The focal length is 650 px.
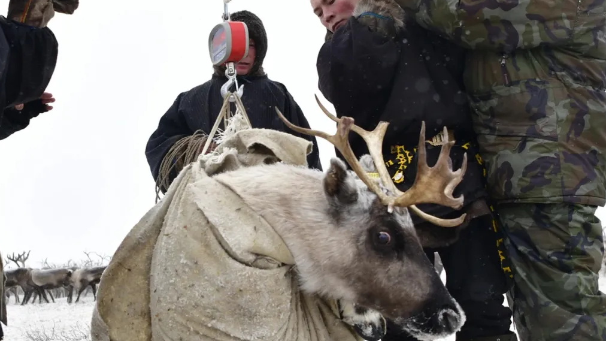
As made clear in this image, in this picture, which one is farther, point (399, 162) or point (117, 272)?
point (399, 162)

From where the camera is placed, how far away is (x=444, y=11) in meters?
2.88

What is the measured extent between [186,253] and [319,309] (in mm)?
670

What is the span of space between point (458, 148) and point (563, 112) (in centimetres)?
48

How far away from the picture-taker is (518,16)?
113 inches

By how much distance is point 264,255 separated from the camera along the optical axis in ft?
7.95

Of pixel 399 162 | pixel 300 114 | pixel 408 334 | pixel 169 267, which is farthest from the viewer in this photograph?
pixel 300 114

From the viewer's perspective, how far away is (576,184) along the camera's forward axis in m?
2.87

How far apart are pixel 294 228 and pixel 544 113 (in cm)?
119

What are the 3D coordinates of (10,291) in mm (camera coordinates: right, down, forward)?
(-9447, 3927, 19718)

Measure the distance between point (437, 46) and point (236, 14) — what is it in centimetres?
166

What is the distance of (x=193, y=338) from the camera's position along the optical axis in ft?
7.47

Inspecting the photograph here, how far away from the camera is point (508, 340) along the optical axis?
10.9ft

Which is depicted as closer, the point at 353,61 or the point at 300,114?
the point at 353,61

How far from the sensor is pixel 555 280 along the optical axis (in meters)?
2.85

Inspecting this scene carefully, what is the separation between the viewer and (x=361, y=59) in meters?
3.09

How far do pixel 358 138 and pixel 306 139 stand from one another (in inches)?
12.0

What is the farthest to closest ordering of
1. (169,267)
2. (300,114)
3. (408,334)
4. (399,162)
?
(300,114) → (399,162) → (408,334) → (169,267)

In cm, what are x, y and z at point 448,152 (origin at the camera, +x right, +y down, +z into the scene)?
(57, -7, 268)

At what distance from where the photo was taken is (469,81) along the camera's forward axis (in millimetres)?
3144

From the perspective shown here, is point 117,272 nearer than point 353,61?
Yes

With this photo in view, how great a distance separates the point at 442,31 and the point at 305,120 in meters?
1.63

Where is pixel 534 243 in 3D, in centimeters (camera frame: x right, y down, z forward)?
(96, 31, 290)
